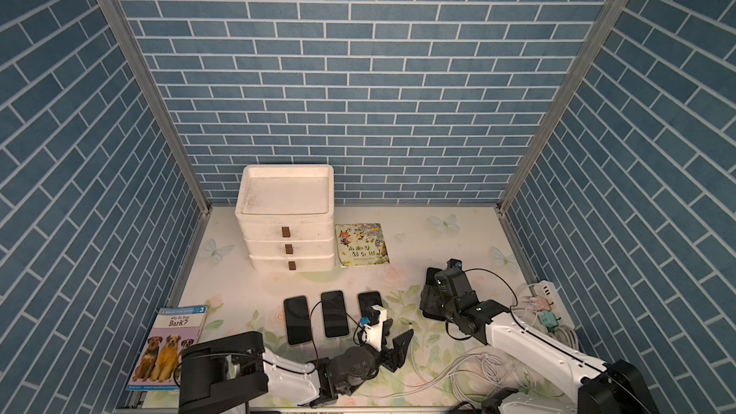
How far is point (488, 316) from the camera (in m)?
0.607
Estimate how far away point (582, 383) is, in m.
0.441
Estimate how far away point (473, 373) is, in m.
0.827
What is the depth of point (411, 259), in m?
1.077
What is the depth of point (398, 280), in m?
1.020
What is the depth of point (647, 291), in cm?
68.2
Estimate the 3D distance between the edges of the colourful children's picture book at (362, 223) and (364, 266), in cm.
17.6
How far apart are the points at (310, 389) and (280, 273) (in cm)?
49.4
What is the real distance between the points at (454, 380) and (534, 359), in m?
0.344
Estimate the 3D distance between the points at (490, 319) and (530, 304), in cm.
44.6
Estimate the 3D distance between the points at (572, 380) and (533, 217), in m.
0.772
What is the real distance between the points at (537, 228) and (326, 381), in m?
0.874
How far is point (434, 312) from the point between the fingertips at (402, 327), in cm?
9.7
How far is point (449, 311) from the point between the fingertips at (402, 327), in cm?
12.1
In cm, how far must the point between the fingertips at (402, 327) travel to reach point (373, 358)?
12.3
